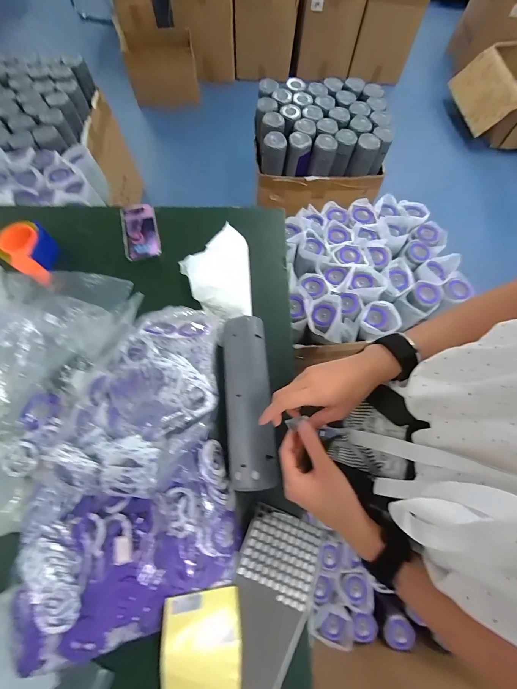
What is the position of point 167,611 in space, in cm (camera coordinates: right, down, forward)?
(-13.4, 39.5, 42.4)

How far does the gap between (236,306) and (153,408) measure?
0.849ft

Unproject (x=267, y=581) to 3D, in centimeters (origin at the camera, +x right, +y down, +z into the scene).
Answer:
(1.5, 38.6, 46.7)

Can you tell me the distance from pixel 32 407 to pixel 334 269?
80.8 cm

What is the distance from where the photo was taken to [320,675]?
63.6cm

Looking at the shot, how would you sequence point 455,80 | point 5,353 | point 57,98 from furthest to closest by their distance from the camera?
1. point 455,80
2. point 57,98
3. point 5,353

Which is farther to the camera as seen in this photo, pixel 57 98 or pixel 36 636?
pixel 57 98

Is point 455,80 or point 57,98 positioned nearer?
point 57,98

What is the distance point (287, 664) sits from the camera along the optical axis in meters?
0.508

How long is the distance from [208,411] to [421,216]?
0.881 meters

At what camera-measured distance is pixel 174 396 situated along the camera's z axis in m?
0.507

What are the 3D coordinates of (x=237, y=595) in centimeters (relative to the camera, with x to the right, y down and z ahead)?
(-3.3, 38.5, 44.0)

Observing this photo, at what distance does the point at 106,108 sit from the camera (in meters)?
1.228

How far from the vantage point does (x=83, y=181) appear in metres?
0.892

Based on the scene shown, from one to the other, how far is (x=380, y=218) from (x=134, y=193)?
1295 mm

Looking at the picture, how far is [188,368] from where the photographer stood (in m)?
0.517

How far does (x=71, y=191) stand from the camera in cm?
88.2

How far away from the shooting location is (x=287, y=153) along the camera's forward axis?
1036 millimetres

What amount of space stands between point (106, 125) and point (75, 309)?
1.171m

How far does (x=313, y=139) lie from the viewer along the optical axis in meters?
1.016

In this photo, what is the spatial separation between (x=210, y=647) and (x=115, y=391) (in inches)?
15.89

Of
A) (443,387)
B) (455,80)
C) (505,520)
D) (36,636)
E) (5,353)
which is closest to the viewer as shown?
(505,520)

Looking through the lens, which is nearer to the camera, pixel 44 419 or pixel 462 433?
pixel 462 433
